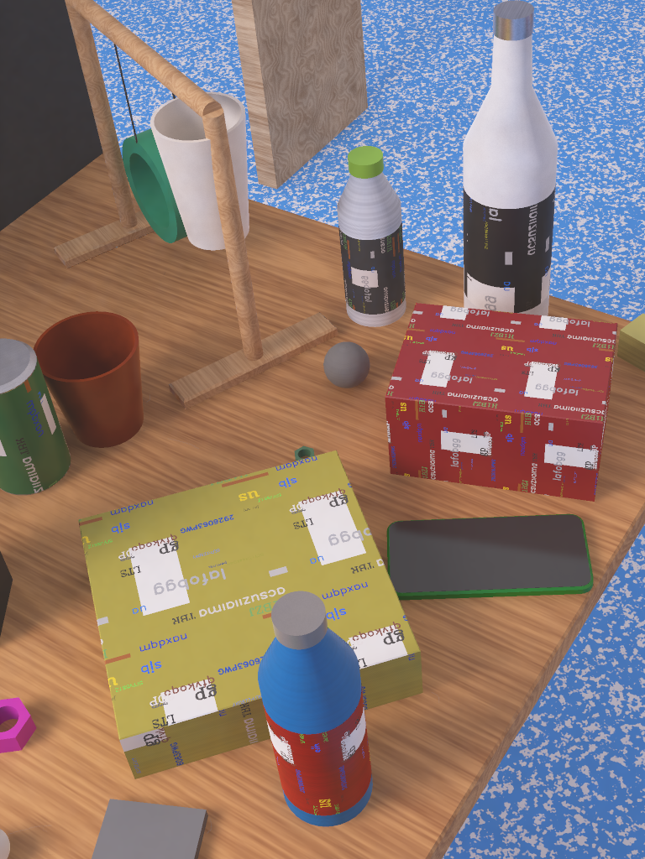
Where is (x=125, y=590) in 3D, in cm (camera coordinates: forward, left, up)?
(85.5, 14.0, -11.4)

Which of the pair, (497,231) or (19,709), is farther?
(497,231)

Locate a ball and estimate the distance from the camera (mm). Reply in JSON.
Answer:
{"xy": [346, 365], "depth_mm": 1030}

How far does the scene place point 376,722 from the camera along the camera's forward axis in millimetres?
822

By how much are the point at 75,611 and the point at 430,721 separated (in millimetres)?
283

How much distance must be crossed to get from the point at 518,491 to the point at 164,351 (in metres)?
0.363

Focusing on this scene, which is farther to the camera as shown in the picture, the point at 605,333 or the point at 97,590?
the point at 605,333

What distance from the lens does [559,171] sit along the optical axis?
8.850 ft

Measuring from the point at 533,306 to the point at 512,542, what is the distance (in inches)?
9.51

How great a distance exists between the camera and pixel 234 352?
1087 millimetres

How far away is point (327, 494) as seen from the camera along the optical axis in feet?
2.960

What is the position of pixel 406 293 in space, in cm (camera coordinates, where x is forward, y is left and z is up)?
(114.4, -8.0, 13.0)

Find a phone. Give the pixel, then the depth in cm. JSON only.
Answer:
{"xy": [489, 557], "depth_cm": 90.3}

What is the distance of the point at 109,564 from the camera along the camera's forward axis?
873 millimetres

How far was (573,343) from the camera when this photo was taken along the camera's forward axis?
0.943 meters

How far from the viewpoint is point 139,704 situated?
787 millimetres

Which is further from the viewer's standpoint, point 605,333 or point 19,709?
point 605,333

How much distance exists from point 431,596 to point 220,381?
0.295 metres

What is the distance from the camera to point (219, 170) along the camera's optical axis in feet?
3.072
